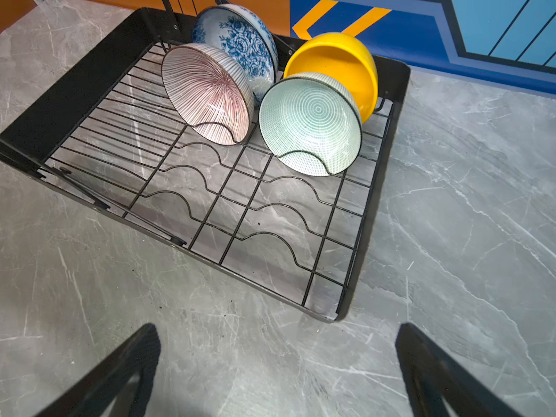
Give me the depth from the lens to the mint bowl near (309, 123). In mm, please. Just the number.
278
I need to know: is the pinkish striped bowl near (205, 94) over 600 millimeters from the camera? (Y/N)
N.
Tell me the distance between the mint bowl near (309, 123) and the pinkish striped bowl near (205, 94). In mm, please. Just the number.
146
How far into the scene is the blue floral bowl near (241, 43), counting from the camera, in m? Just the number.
0.318
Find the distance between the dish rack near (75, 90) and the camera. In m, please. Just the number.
0.314
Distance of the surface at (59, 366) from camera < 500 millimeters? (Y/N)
Y.
